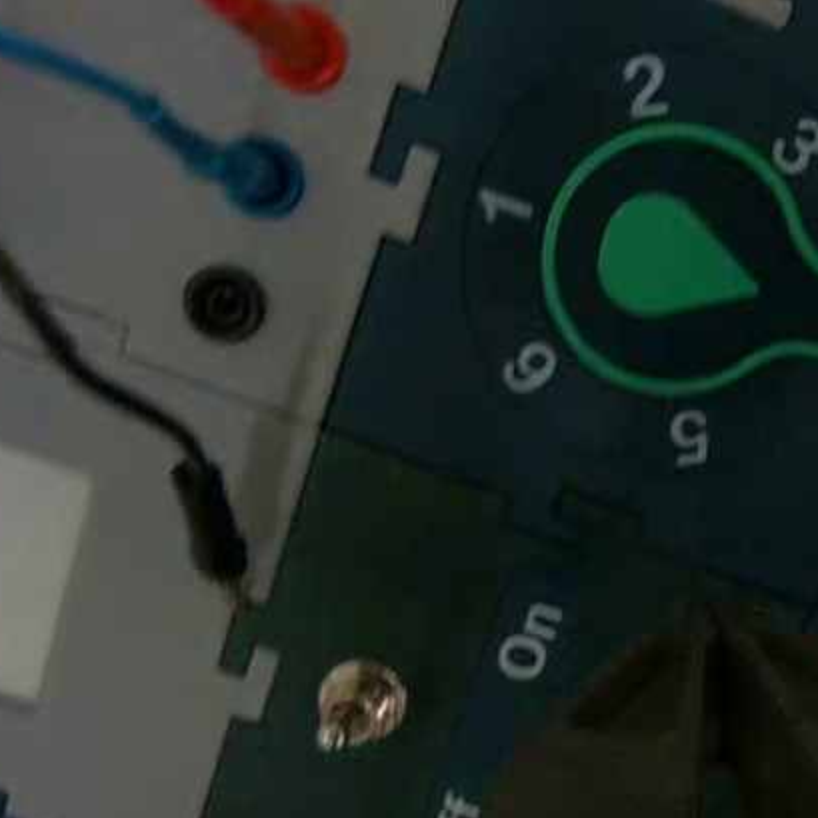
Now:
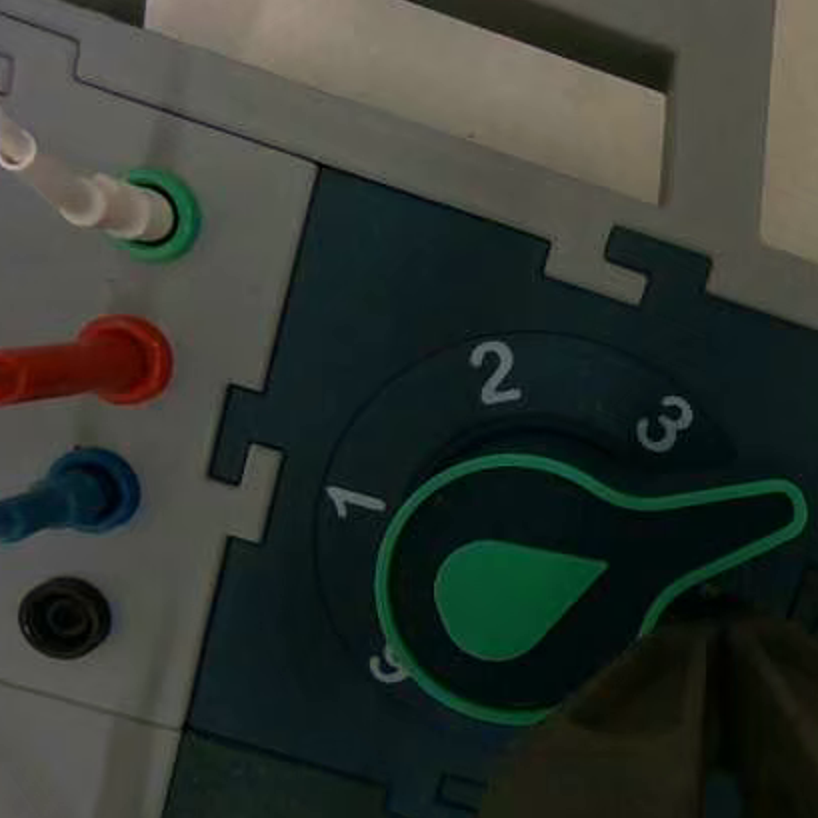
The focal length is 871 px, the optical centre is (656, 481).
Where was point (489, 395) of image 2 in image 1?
[638, 108]
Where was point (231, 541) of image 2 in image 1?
[383, 240]
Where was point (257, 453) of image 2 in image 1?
[417, 151]
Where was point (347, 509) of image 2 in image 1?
[496, 214]
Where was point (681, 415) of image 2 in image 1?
[814, 138]
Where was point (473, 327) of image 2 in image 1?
[629, 40]
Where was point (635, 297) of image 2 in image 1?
[779, 21]
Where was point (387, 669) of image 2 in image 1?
[521, 375]
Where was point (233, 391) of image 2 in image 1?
[399, 90]
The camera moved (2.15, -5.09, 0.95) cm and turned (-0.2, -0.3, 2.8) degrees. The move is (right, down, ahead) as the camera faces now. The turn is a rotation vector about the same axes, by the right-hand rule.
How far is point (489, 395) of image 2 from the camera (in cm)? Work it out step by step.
Match in image 1: (638, 108)
Lens distortion: small
Corrected for the turn = (638, 108) rotated by (0.2, 0.3, -2.8) degrees = (624, 106)
Disparity in y = 106 − 395 = -289 px
Pixels from centre = 106 − 481 = -375 px
Depth = (focal length × move down − pixels from centre × move ahead) ÷ disparity = (871 × (-5.09) − (-375) × 0.95) ÷ (-289) = (-4433.39 − (-356.25)) ÷ (-289) = -4077.14 ÷ (-289) = 14.1 cm
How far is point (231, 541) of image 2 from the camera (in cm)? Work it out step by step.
Match in image 1: (383, 240)
Lens distortion: small
Corrected for the turn = (383, 240) rotated by (0.2, 0.3, -2.8) degrees = (376, 251)
Disparity in y = 251 − 541 = -290 px
Pixels from centre = 251 − 481 = -230 px
Depth = (focal length × move down − pixels from centre × move ahead) ÷ disparity = (871 × (-5.09) − (-230) × 0.95) ÷ (-290) = (-4433.39 − (-218.5)) ÷ (-290) = -4214.89 ÷ (-290) = 14.5 cm
